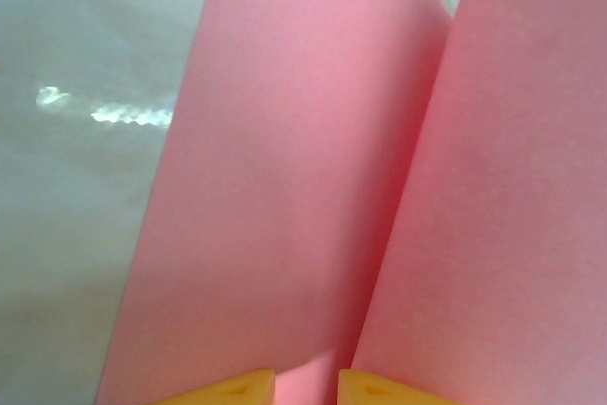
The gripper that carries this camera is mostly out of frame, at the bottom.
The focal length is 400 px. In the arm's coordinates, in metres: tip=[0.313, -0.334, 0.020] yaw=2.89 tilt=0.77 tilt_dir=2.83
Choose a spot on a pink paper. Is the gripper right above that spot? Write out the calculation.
Pink paper: pixel (304, 97)
Going straight down, the gripper lands at: (293, 377)
Error right in the picture ≈ 0.005 m
Error up in the picture ≈ 0.064 m
Picture right, in the arm's axes = (cos(yaw), sin(yaw)) = (cos(2.89), sin(2.89)) = (-0.969, 0.249)
Picture up, in the arm's axes = (-sin(yaw), cos(yaw)) = (-0.249, -0.969)
Move = error right · picture right + error up · picture up = 0.005 · (-0.969, 0.249) + 0.064 · (-0.249, -0.969) = (-0.021, -0.061) m
Target = tip + move = (0.313, -0.334) + (-0.021, -0.061) = (0.292, -0.395) m
Length of the move = √((-0.021)² + (-0.061)²) = 0.065 m
Lined up (within 0.02 m)? 0.065 ≥ 0.02, so no
